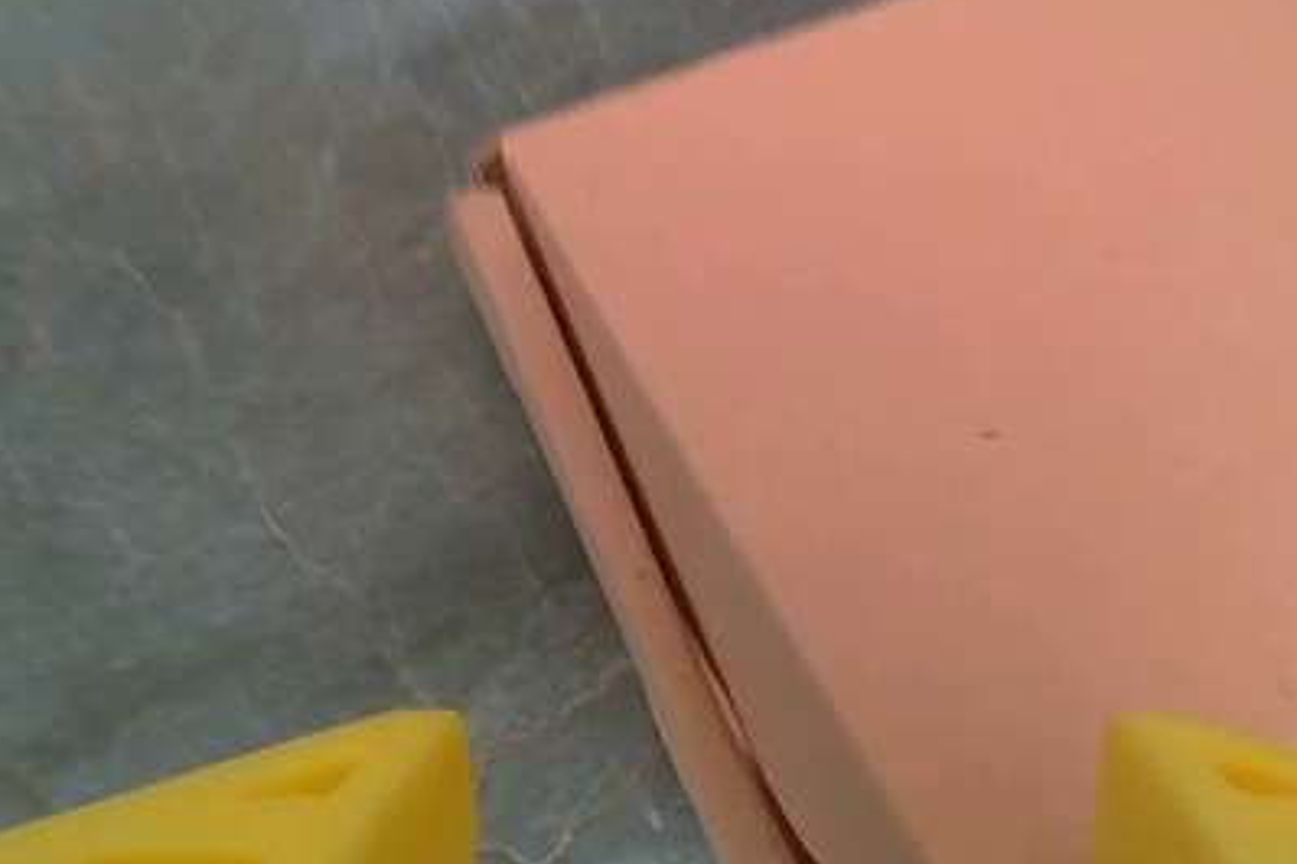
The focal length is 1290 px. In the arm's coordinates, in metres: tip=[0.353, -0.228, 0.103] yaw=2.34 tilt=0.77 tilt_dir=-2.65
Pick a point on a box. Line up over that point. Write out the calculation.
Box: pixel (1142, 396)
Where the gripper would land: (676, 737)
Error right in the picture ≈ 0.044 m
Error up in the picture ≈ 0.034 m
Picture right, in the arm's axes = (cos(yaw), sin(yaw)) = (cos(2.34), sin(2.34)) = (-0.696, 0.718)
Picture up, in the arm's axes = (-sin(yaw), cos(yaw)) = (-0.718, -0.696)
Move = error right × picture right + error up × picture up = 0.044 × (-0.696, 0.718) + 0.034 × (-0.718, -0.696) = (-0.055, 0.008) m
Target = tip + move = (0.353, -0.228) + (-0.055, 0.008) = (0.298, -0.220) m
Length of the move = √((-0.055)² + 0.008²) = 0.056 m
Lined up already (within 0.02 m)? 0.056 ≥ 0.02, so no
